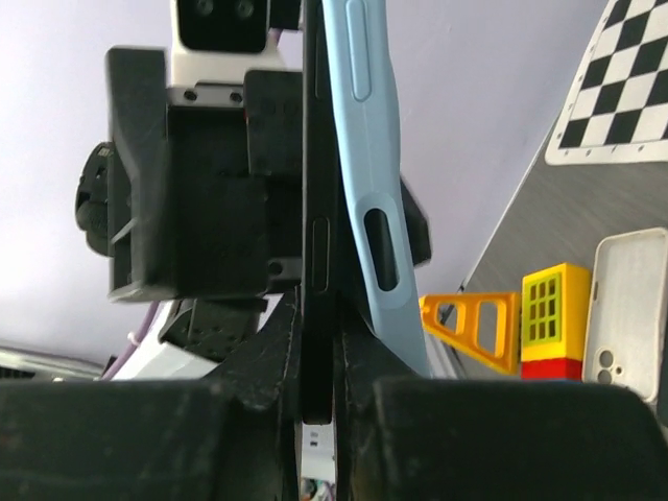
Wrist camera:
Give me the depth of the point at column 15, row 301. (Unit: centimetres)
It's about 75.3 centimetres away.
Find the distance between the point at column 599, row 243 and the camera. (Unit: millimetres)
Roughly 468 millimetres from the viewpoint.
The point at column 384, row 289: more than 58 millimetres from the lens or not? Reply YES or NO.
YES.
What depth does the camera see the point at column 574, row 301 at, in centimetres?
The camera is 45.1 centimetres from the point at column 574, row 301.
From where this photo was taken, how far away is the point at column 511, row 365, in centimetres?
Somewhere near 48.7 centimetres.
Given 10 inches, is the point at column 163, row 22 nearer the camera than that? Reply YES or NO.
NO.
